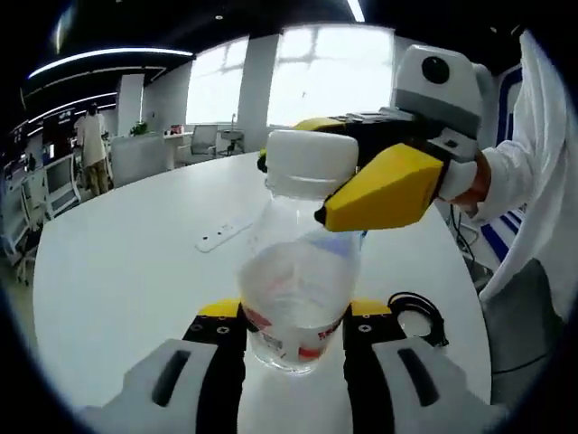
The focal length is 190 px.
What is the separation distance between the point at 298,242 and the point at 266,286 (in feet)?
0.08

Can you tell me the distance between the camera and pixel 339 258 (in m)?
0.08

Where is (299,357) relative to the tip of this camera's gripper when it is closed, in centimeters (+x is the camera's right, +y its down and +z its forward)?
(0.5, 3.3, -3.5)

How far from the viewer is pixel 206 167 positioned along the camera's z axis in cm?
82.1

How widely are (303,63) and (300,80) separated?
0.966 feet

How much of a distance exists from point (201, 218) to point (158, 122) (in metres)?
5.68

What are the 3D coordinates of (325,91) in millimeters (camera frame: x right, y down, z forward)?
(416, -1683, 2181)

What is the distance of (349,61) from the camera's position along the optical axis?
185.3 cm

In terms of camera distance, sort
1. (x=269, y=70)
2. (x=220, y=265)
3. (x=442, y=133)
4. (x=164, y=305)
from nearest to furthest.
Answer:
(x=442, y=133) → (x=164, y=305) → (x=220, y=265) → (x=269, y=70)

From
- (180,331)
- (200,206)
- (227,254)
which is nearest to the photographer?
(180,331)

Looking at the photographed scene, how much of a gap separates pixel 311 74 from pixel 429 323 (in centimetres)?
290.0

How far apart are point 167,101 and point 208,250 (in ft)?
17.91

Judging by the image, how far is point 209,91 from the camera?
9.706ft

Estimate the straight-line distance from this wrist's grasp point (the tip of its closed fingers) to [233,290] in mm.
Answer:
171

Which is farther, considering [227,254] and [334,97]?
[334,97]

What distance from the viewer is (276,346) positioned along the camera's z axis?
8.7 centimetres

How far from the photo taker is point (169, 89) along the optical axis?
3.35 m

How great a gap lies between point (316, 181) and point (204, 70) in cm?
455.4

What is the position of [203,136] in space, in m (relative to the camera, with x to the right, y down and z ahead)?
(-1.433, -1.243, 2.559)

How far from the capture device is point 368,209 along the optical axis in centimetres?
5.3

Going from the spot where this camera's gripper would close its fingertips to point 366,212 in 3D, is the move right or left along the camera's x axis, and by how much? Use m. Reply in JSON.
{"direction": "right", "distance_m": 0.023}

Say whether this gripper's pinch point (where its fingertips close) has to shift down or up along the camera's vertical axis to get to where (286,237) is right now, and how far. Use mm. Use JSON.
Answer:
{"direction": "up", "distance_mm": 42}

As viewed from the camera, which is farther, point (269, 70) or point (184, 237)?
point (269, 70)

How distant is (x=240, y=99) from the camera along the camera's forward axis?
270.7cm

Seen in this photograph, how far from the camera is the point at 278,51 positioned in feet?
7.04

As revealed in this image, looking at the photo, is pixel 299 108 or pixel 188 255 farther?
pixel 299 108

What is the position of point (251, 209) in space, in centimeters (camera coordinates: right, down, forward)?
(-11.5, -1.6, 49.4)
